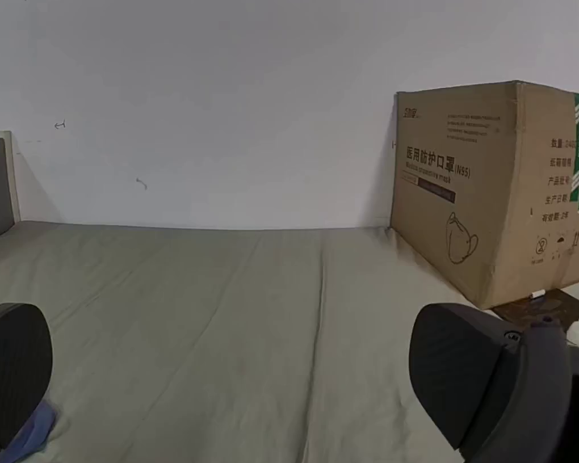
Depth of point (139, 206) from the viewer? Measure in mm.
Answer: Approx. 1094 millimetres
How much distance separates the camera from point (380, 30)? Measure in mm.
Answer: Approx. 983 millimetres
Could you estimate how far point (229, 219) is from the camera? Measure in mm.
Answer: Approx. 1153 millimetres
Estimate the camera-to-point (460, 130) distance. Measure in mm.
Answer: Approx. 736 millimetres
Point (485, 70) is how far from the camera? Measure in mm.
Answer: Approx. 1088 millimetres
